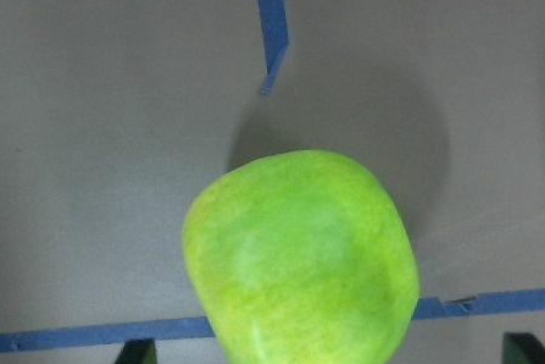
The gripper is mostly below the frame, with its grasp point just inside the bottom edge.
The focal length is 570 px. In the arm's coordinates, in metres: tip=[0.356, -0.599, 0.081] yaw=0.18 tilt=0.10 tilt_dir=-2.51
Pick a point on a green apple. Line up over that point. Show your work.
Green apple: at (299, 257)
Going straight down, the gripper lands at: (326, 341)
Offset right in the image ~ -0.008 m
Offset up in the image ~ 0.023 m
Image right, in the arm's axes = (cos(yaw), sin(yaw)) = (cos(0.18), sin(0.18)) = (0.984, 0.179)
Image up, in the arm's axes = (-sin(yaw), cos(yaw)) = (-0.179, 0.984)
Move = offset right * image right + offset up * image up = -0.008 * (0.984, 0.179) + 0.023 * (-0.179, 0.984) = (-0.012, 0.021) m
Target = tip + move = (0.356, -0.599) + (-0.012, 0.021) = (0.344, -0.578) m
Distance to move = sqrt((-0.012)**2 + 0.021**2) = 0.024 m
Already lined up (within 0.02 m)? 0.024 >= 0.02, so no
